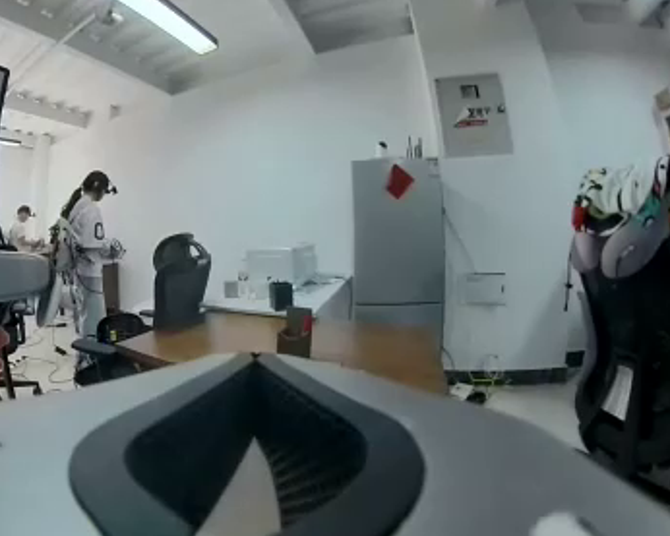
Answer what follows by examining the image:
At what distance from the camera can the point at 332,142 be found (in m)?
2.206

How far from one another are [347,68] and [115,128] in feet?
9.389

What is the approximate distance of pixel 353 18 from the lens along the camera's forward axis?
1.998 meters

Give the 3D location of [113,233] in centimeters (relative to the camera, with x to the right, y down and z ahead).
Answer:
(-256.1, -32.1, 277.8)

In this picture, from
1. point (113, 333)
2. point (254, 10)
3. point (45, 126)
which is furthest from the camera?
point (45, 126)

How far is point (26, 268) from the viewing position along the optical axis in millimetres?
108

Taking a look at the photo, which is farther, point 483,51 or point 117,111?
point 117,111

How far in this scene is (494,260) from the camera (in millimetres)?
1983

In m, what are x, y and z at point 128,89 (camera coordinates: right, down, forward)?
(-2.242, -1.952, 2.322)

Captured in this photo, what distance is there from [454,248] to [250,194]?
5.416 ft

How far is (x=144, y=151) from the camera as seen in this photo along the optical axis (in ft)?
8.433

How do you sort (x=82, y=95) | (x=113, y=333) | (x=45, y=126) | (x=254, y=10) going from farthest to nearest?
(x=45, y=126)
(x=82, y=95)
(x=254, y=10)
(x=113, y=333)

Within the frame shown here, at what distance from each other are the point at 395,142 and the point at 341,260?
991 millimetres

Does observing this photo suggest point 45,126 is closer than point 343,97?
No

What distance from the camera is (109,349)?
956mm

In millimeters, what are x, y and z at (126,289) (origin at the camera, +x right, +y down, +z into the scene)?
(-2310, 333, 2808)

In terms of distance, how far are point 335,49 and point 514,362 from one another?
2.793m

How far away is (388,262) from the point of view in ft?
5.680

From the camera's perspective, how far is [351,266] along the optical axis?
229.0 centimetres

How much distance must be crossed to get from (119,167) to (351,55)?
285.0 cm

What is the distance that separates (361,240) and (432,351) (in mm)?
887

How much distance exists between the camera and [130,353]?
813 millimetres

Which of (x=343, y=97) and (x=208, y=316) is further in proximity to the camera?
(x=343, y=97)
